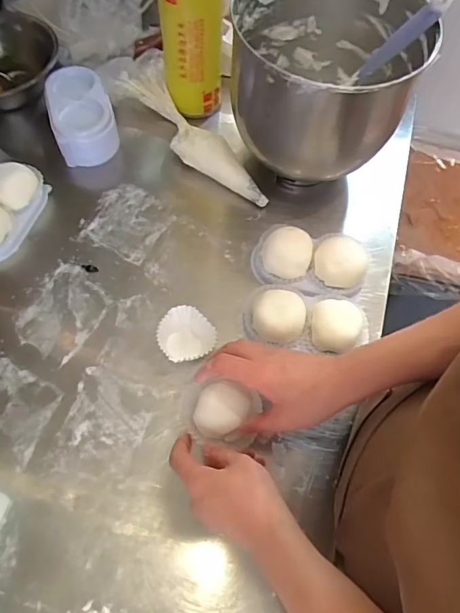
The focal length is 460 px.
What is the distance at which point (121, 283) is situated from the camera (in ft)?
1.926

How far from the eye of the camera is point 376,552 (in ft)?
1.023

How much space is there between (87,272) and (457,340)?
433 millimetres

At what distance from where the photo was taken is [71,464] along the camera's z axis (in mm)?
484

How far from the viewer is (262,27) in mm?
608

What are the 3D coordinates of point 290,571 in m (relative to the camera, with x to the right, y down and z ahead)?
(0.042, 0.187, 0.324)

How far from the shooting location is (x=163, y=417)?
50.9cm

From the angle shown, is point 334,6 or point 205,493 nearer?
point 205,493

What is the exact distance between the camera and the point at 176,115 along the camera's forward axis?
68.8 cm

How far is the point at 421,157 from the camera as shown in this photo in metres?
1.064

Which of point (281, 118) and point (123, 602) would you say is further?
point (281, 118)

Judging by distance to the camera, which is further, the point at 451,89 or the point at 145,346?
the point at 451,89

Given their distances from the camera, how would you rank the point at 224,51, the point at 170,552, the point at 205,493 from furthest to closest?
the point at 224,51
the point at 170,552
the point at 205,493

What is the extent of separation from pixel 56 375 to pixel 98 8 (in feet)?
1.825

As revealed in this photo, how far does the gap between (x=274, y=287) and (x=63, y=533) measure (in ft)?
1.125

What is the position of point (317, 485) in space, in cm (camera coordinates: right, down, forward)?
(9.2, 18.9, 48.5)

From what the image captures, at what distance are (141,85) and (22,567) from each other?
66.2 centimetres

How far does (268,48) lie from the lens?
2.093 ft

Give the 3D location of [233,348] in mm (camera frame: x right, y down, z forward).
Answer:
(3, 43, 463)

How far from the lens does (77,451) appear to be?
0.489 m

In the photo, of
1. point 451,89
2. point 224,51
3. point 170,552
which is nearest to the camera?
point 170,552

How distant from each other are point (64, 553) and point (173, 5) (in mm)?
634

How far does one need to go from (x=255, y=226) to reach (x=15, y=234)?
321 millimetres
